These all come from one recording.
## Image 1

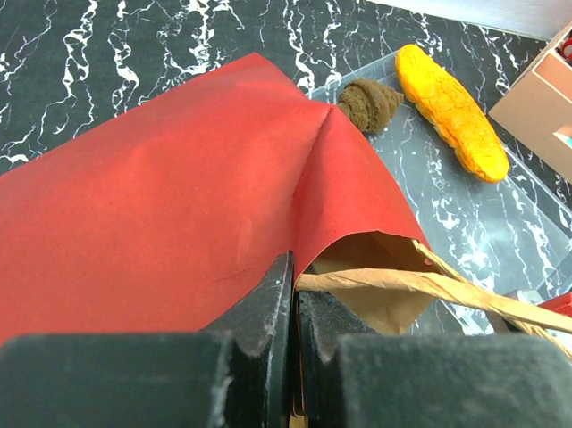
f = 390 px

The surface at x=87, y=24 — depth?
47.4 centimetres.
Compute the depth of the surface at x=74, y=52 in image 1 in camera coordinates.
45.3 centimetres.
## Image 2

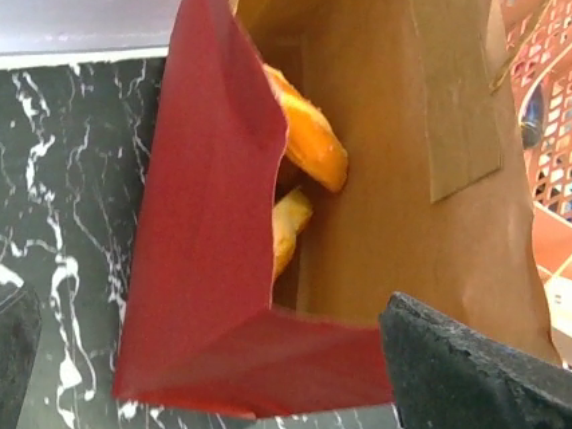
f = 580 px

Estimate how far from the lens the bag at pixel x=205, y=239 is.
24.5 centimetres.
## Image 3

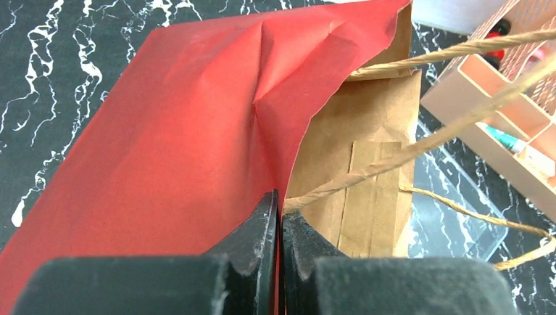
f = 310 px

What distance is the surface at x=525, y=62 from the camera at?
55.6 centimetres.
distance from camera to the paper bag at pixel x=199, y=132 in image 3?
18.6 centimetres.
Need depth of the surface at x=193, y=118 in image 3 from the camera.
19.0 centimetres.
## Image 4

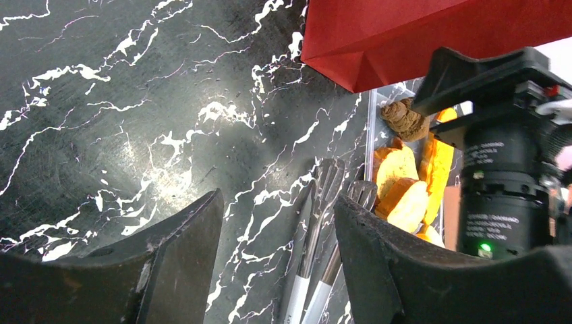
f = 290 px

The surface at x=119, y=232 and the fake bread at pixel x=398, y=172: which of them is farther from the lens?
The fake bread at pixel x=398, y=172.
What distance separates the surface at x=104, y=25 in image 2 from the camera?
48.1 centimetres.
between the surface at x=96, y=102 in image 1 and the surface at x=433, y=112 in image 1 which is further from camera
The surface at x=433, y=112 in image 1.
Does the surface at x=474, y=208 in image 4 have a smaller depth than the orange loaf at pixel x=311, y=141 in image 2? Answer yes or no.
Yes.
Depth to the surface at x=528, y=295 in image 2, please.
21.9 centimetres.
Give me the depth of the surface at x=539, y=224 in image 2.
50.8 centimetres.
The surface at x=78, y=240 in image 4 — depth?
22.0 centimetres.
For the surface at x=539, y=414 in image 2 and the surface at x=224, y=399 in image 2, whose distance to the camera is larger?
The surface at x=224, y=399 in image 2.
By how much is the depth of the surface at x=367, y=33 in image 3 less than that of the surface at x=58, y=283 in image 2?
21.6 centimetres.
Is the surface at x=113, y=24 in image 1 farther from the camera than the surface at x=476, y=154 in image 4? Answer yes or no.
Yes.
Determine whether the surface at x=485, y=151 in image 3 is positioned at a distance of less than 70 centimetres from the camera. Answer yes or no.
Yes.
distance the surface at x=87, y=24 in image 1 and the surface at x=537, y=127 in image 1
60.2 centimetres.
